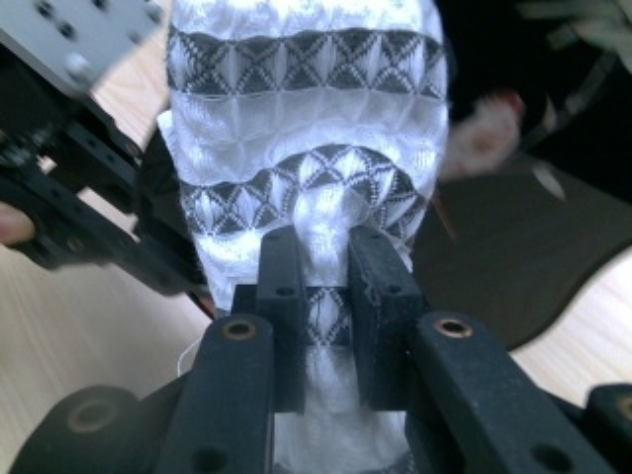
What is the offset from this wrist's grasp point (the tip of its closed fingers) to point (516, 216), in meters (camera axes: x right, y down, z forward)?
(0.077, -0.014, 0.059)

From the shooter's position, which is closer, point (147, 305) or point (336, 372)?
point (336, 372)

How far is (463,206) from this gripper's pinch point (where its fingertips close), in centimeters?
8.3

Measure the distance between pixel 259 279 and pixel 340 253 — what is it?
2.2 centimetres

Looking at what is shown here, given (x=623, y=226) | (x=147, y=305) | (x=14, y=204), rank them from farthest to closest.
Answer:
1. (x=147, y=305)
2. (x=623, y=226)
3. (x=14, y=204)

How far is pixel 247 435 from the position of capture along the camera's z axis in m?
0.049

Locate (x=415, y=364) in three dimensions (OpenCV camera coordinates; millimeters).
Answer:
(16, 21, 73)

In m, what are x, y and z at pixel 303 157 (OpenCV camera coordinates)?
(-0.003, -0.018, 0.099)

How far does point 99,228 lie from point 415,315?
0.462ft

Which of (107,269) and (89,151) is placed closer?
(89,151)

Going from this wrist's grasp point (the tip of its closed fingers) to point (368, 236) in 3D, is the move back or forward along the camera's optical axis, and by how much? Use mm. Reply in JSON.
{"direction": "back", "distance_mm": 18}

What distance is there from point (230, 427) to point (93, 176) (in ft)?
0.571

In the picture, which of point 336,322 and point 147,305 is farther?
point 147,305

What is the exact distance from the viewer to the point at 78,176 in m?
0.189

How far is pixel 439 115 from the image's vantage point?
0.098 metres

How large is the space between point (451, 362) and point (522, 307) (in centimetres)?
16.3

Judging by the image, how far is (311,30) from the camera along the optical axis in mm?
87

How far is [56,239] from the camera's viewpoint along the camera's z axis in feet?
0.519

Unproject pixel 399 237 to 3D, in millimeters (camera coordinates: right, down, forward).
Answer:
(20, 0, 106)

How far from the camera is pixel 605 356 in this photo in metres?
0.287

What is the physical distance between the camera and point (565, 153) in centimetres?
15.2

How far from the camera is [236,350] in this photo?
0.210 feet

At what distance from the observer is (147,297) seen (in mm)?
274

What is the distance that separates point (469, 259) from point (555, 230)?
0.111 feet

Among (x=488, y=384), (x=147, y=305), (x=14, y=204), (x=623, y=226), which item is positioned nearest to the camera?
(x=488, y=384)

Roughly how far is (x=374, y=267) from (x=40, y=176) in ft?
0.456

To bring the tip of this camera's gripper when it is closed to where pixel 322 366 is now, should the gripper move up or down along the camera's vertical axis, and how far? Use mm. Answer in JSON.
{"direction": "down", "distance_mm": 20}
